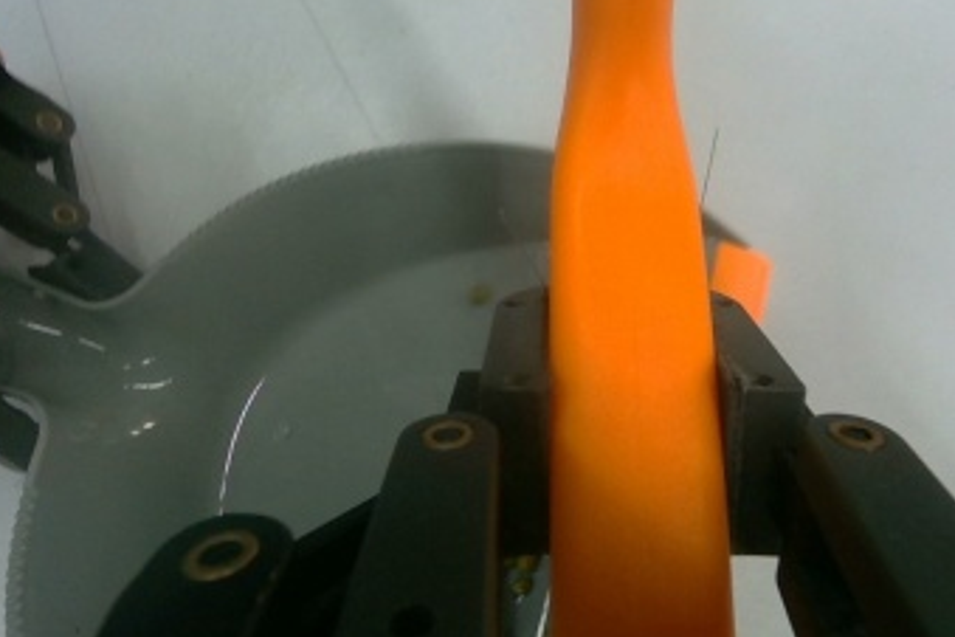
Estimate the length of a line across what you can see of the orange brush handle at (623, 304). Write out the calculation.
Real size ≈ 2.2 cm
Opposite edges: (550, 305), (707, 303)
Apparent size = √((707 - 550)² + (305 - 303)²) = 157 px
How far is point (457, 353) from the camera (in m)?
0.173
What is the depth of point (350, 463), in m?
0.163
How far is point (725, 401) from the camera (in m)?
0.078
